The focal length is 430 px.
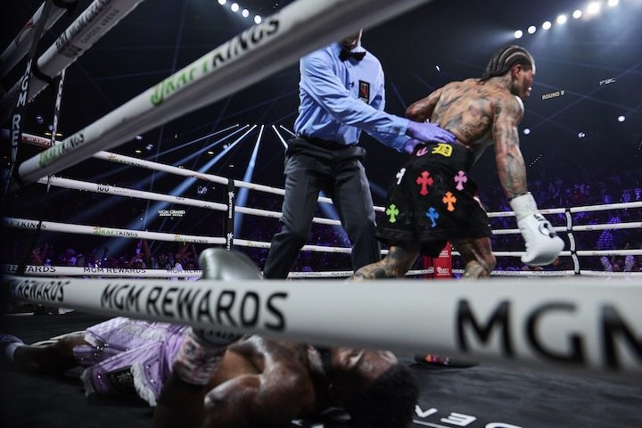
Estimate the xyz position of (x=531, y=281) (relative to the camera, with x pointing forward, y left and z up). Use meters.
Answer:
(0.34, -0.17, -0.05)

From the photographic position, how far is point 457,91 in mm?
1887

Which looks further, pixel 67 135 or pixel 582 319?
pixel 67 135

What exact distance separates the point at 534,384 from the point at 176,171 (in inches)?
101

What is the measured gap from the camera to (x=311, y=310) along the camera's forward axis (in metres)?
0.42

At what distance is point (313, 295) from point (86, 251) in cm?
953

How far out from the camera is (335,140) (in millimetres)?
1968

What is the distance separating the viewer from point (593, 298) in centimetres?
29

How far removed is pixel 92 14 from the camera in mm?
1090

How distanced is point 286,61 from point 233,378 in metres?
0.79

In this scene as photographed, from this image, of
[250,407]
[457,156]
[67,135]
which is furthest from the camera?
[67,135]

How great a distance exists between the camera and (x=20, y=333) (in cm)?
232

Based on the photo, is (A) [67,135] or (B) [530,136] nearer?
(A) [67,135]

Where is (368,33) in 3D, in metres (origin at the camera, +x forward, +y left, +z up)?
(8.08, -0.91, 3.43)

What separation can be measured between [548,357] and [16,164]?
157 cm

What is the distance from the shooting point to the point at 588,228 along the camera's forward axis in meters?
4.00

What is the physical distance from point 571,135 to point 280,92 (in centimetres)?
700

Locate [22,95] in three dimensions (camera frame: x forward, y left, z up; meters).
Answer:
(1.33, 0.94, 0.37)

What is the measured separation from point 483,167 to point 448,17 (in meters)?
4.46

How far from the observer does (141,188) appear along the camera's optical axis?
10586 mm

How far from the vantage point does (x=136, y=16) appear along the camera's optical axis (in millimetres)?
6559

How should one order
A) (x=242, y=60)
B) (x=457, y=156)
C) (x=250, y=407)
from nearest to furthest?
1. (x=242, y=60)
2. (x=250, y=407)
3. (x=457, y=156)

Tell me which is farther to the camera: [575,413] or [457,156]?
[457,156]
